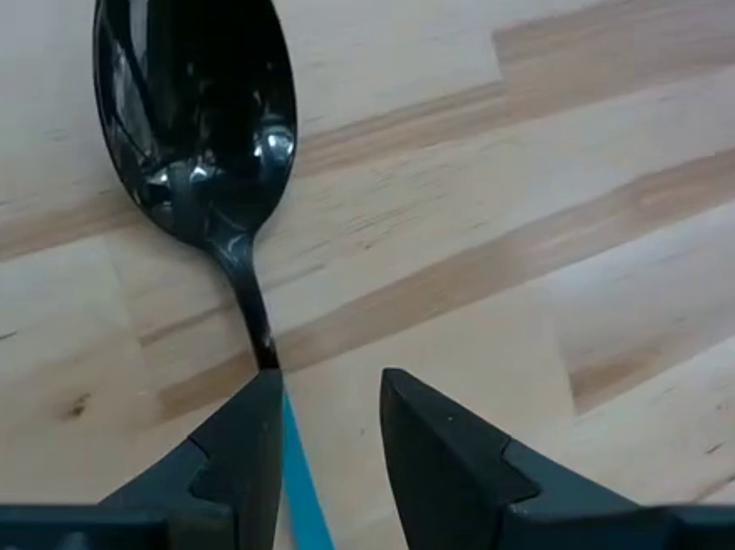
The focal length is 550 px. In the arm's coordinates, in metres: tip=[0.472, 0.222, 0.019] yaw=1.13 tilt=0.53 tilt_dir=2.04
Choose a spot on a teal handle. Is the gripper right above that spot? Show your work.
Teal handle: pixel (302, 500)
Going straight down, the gripper lands at: (297, 386)
Error right in the image: about 0.002 m
Error up in the image: about -0.028 m
Image right, in the arm's axes = (cos(yaw), sin(yaw)) = (cos(1.13), sin(1.13)) = (0.427, 0.904)
Image up, in the arm's axes = (-sin(yaw), cos(yaw)) = (-0.904, 0.427)
Move = error right * image right + error up * image up = 0.002 * (0.427, 0.904) + (-0.028) * (-0.904, 0.427) = (0.026, -0.010) m
Target = tip + move = (0.472, 0.222) + (0.026, -0.010) = (0.498, 0.212) m
Distance to move = sqrt(0.026^2 + (-0.010)^2) = 0.028 m
Lined up (within 0.02 m)? 0.028 >= 0.02, so no
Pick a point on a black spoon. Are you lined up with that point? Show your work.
Black spoon: pixel (193, 113)
Going straight down, the gripper lands at: (297, 386)
Error right in the image: about -0.029 m
Error up in the image: about 0.058 m
Image right, in the arm's axes = (cos(yaw), sin(yaw)) = (cos(1.13), sin(1.13)) = (0.427, 0.904)
Image up, in the arm's axes = (-sin(yaw), cos(yaw)) = (-0.904, 0.427)
Move = error right * image right + error up * image up = -0.029 * (0.427, 0.904) + 0.058 * (-0.904, 0.427) = (-0.065, -0.001) m
Target = tip + move = (0.472, 0.222) + (-0.065, -0.001) = (0.407, 0.221) m
Distance to move = sqrt((-0.065)^2 + (-0.001)^2) = 0.065 m
Lined up (within 0.02 m)? 0.065 >= 0.02, so no
